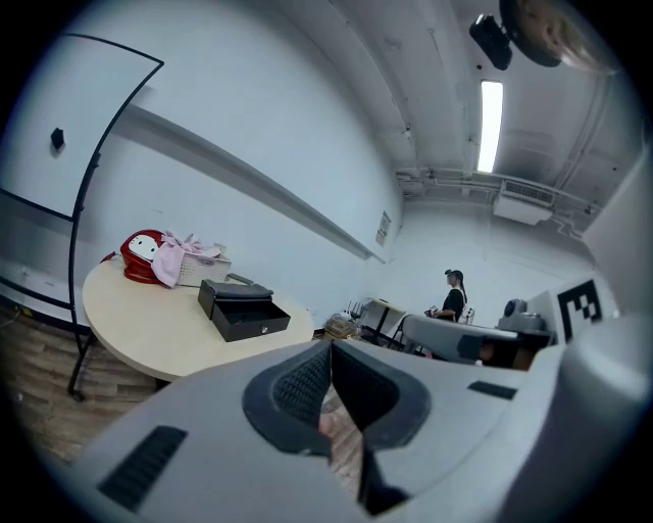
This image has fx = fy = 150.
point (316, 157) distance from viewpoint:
124.5 centimetres
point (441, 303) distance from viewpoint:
226.4 centimetres
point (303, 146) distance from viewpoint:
111.6 centimetres
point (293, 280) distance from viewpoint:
157.4 centimetres
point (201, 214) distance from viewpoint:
84.4 centimetres
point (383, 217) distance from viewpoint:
243.9 centimetres
